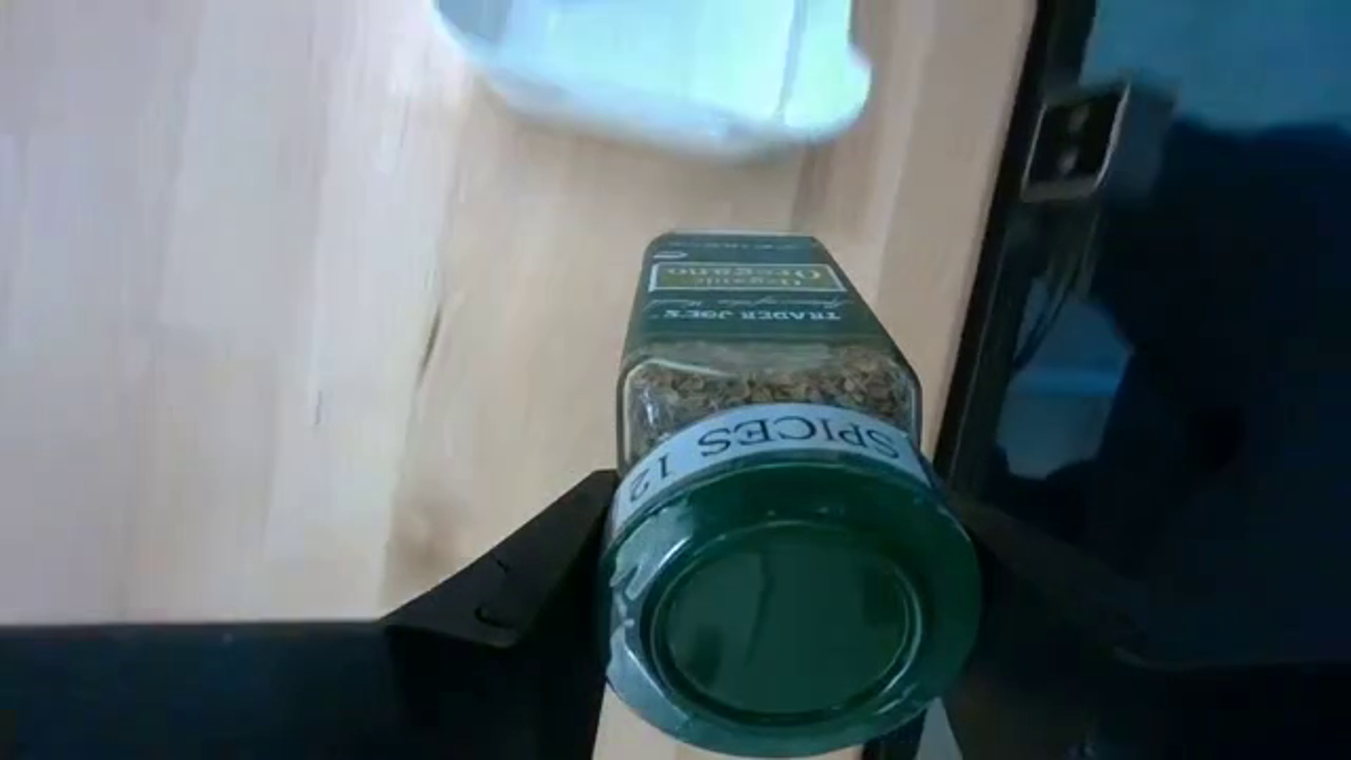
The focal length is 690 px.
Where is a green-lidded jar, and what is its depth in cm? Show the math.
Position in the image: (790, 577)
Edges: (617, 494), (940, 494)
Apparent size = 940 - 617 = 323 px
True size ~ 3.6 cm
Distance from the camera = focal length * true size / apparent size = 690 * 3.6 / 323 = 7.7 cm
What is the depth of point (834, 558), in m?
0.074
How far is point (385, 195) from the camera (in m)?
0.265
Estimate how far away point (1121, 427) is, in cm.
33.8
